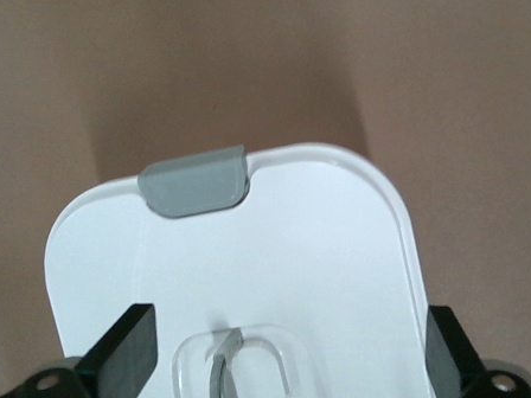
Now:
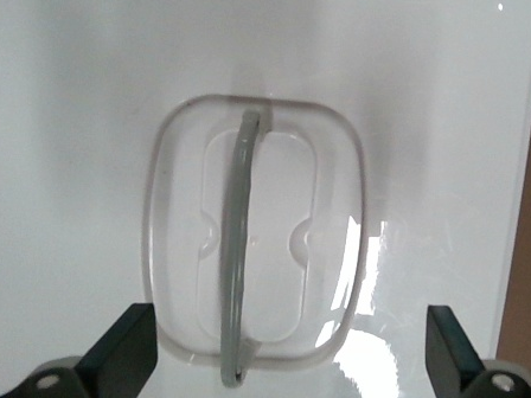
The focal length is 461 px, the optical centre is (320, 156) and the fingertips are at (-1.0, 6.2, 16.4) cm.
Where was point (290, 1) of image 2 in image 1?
[228, 264]
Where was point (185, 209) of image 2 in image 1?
out of view
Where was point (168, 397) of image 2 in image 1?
out of view
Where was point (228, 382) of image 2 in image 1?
out of view
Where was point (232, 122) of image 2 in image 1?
[218, 344]
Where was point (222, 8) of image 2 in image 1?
[187, 281]
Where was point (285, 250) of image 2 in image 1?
out of view
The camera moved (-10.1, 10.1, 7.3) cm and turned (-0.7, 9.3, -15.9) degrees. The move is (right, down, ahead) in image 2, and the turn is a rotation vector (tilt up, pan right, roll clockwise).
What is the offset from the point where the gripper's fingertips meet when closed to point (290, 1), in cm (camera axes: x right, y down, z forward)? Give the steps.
Match in image 1: (228, 264)
Lens distortion: small
With the camera's turn undone = (228, 264) rotated by (0.7, -9.3, 15.9) degrees = (121, 222)
Parallax in y = 222 - 1 = 221 px
Pixels from centre = 222 - 156 = 66 px
Depth = (focal length * move down - pixels from centre * move ahead) / parallax = (461 * 10.1 - 66 * 7.3) / 221 = (4656.1 - 481.8) / 221 = 4174.3 / 221 = 18.9 cm
Right of the camera = (x - centre x) * depth / focal length = (290 - 320) * 18.9 / 461 = -1.2 cm
Down from the camera = (y - centre y) * depth / focal length = (1 - 156) * 18.9 / 461 = -6.4 cm
From the fingertips = (right, down, depth) - fingertips = (-1.2, -6.4, 18.9) - (-1.0, 6.2, 16.4) = (-0.2, -12.6, 2.5) cm
Between the fingers? no
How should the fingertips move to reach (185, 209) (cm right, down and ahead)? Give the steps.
Match in image 1: out of view, so can't triangulate
Estimated depth: about 20.1 cm
Right of the camera = (x - centre x) * depth / focal length = (185 - 320) * 20.1 / 461 = -5.9 cm
Down from the camera = (y - centre y) * depth / focal length = (209 - 156) * 20.1 / 461 = 2.3 cm
From the fingertips = (right, down, depth) - fingertips = (-5.9, 2.3, 20.1) - (-1.0, 6.2, 16.4) = (-4.9, -3.9, 3.7) cm
Between the fingers? no
